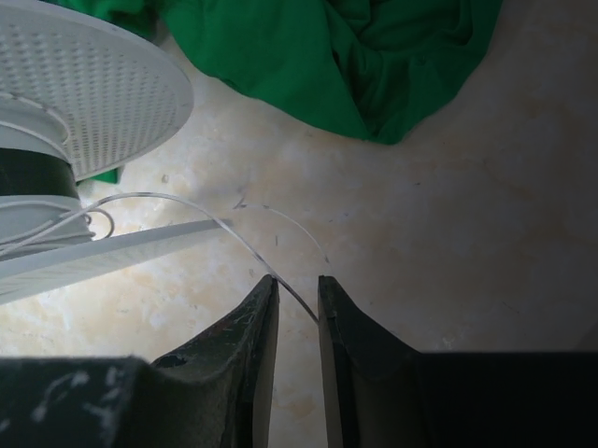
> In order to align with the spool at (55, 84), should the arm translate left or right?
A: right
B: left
B
